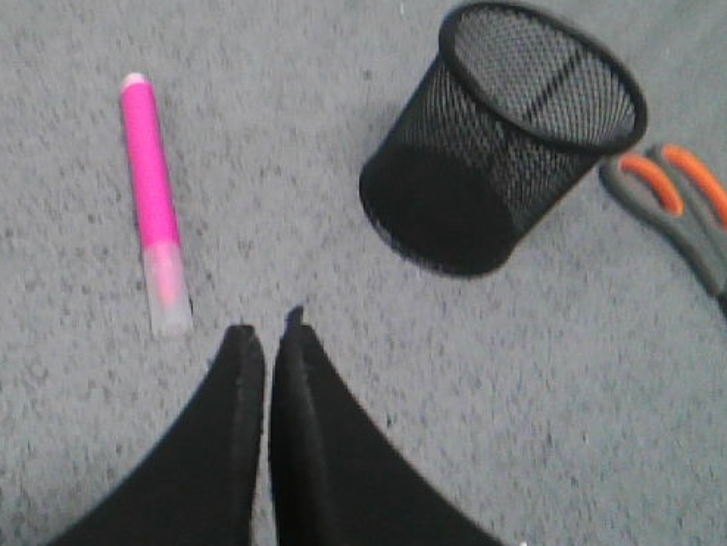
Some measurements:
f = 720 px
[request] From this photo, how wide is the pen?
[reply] 1.5 cm
